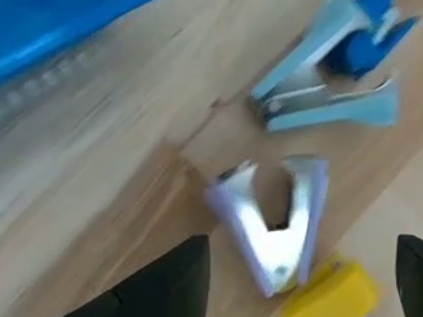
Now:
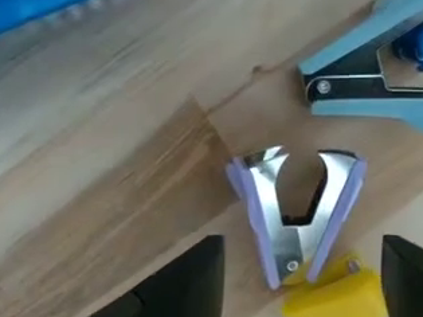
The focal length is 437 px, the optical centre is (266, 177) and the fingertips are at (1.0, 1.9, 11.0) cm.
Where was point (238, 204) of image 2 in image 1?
[221, 226]
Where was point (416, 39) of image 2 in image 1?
[344, 55]
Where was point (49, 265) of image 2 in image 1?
[54, 313]
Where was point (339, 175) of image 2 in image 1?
[304, 176]
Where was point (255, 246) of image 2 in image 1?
[245, 259]
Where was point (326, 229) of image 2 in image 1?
[307, 230]
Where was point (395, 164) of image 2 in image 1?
[355, 165]
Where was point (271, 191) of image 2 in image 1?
[249, 202]
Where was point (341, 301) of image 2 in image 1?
[330, 296]
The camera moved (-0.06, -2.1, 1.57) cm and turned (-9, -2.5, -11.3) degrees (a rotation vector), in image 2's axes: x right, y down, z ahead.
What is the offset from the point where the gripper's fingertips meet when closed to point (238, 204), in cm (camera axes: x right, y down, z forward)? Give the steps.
Same point in image 1: (221, 226)
Lens distortion: small
Without the rotation = (221, 226) rotated by (9, 2.5, 11.3) degrees = (238, 150)
Disparity in y = 150 - 204 = -54 px
Pixels from centre = 150 - 177 = -27 px
Depth = (focal length × move down - pixels from centre × move ahead) / disparity = (437 × (-2.1) - (-27) × 1.57) / (-54) = (-917.7 - (-42.39)) / (-54) = -875.31 / (-54) = 16.2 cm
Right of the camera = (x - centre x) × depth / focal length = (238 - 266) × 16.2 / 437 = -1.0 cm
Down from the camera = (y - centre y) × depth / focal length = (204 - 177) × 16.2 / 437 = 1.0 cm
From the fingertips = (right, down, depth) - fingertips = (-1.0, 1.0, 16.2) - (1.0, 1.9, 11.0) = (-2.0, -0.9, 5.2) cm
Between the fingers? no
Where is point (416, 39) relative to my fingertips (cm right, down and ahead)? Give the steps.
Same point in image 1: (344, 55)
Lens distortion: small
Without the rotation = (344, 55) rotated by (9, 2.5, 11.3) degrees = (400, -3)
Disparity in y = -3 - 39 = -42 px
Pixels from centre = -3 - 177 = -180 px
Depth = (focal length × move down - pixels from centre × move ahead) / disparity = (437 × (-2.1) - (-180) × 1.57) / (-42) = (-917.7 - (-282.6)) / (-42) = -635.1 / (-42) = 15.1 cm
Right of the camera = (x - centre x) × depth / focal length = (416 - 266) × 15.1 / 437 = 5.2 cm
Down from the camera = (y - centre y) × depth / focal length = (39 - 177) × 15.1 / 437 = -4.8 cm
From the fingertips = (right, down, depth) - fingertips = (5.2, -4.8, 15.1) - (1.0, 1.9, 11.0) = (4.2, -6.7, 4.1) cm
Between the fingers? no
